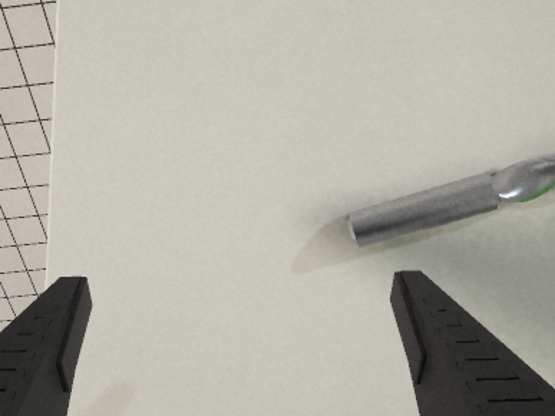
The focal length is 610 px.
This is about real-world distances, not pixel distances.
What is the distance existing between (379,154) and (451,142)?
0.018m

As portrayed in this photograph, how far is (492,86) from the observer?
5.95 inches

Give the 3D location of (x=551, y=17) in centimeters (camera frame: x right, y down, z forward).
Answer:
(6.3, -4.3, 14.2)

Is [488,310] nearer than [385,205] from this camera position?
No

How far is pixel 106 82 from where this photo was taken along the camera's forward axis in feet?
0.479

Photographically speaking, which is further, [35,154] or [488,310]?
[35,154]

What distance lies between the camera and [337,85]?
0.489 feet

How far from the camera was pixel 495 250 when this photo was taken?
179mm

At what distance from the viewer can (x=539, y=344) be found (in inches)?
7.94

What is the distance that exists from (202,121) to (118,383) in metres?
0.102

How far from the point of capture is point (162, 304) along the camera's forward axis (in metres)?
0.186

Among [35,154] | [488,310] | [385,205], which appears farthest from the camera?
[35,154]

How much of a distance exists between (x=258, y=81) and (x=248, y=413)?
0.123 metres

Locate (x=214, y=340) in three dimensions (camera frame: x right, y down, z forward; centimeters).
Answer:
(-2.0, 4.2, 19.5)

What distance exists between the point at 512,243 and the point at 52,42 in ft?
0.504

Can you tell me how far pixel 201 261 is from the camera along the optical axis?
177mm

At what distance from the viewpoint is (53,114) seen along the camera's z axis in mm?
150
